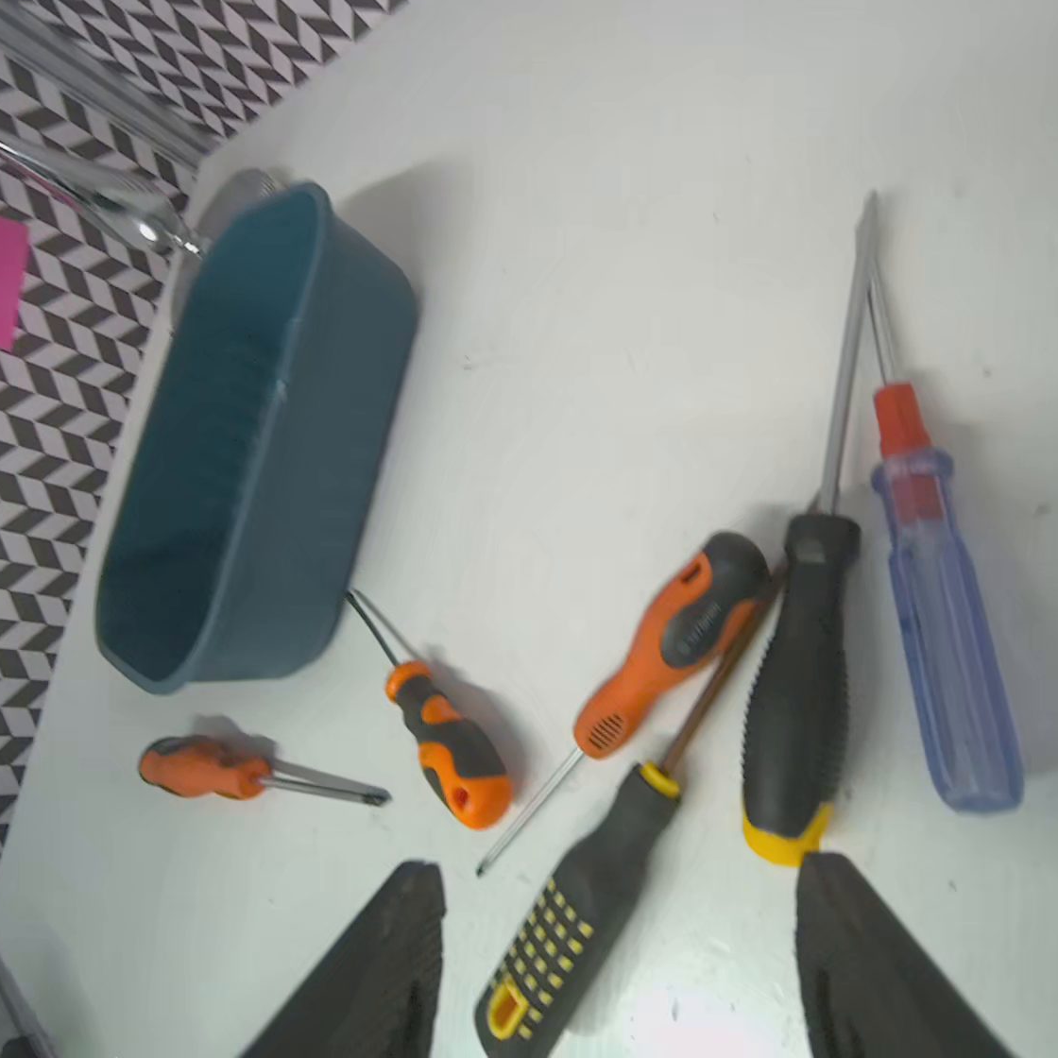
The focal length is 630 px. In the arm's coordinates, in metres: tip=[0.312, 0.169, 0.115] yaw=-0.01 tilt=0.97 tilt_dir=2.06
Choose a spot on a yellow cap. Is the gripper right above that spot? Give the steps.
Yellow cap: pixel (780, 847)
Spot straight below the gripper: (781, 835)
Gap right in the picture ≈ -0.002 m
Gap up in the picture ≈ -0.003 m
Picture right, in the arm's axes = (cos(yaw), sin(yaw)) = (cos(-0.01), sin(-0.01)) = (1.000, -0.010)
Picture up, in the arm's axes = (-sin(yaw), cos(yaw)) = (0.010, 1.000)
Move = gap right × picture right + gap up × picture up = -0.002 × (1.000, -0.010) + (-0.003) × (0.010, 1.000) = (-0.002, -0.003) m
New position = tip + move = (0.312, 0.169) + (-0.002, -0.003) = (0.310, 0.166) m
Distance to move = √((-0.002)² + (-0.003)²) = 0.004 m
Lined up (within 0.02 m)? 0.004 < 0.02, so yes
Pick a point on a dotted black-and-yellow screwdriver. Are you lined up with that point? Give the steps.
Dotted black-and-yellow screwdriver: pixel (547, 946)
Spot straight below the gripper: (781, 835)
Gap right in the picture ≈ -0.075 m
Gap up in the picture ≈ -0.033 m
Picture right, in the arm's axes = (cos(yaw), sin(yaw)) = (cos(-0.01), sin(-0.01)) = (1.000, -0.010)
Picture up, in the arm's axes = (-sin(yaw), cos(yaw)) = (0.010, 1.000)
Move = gap right × picture right + gap up × picture up = -0.075 × (1.000, -0.010) + (-0.033) × (0.010, 1.000) = (-0.075, -0.032) m
New position = tip + move = (0.312, 0.169) + (-0.075, -0.032) = (0.237, 0.137) m
Distance to move = √((-0.075)² + (-0.032)²) = 0.082 m
Lined up (within 0.02 m)? 0.082 ≥ 0.02, so no
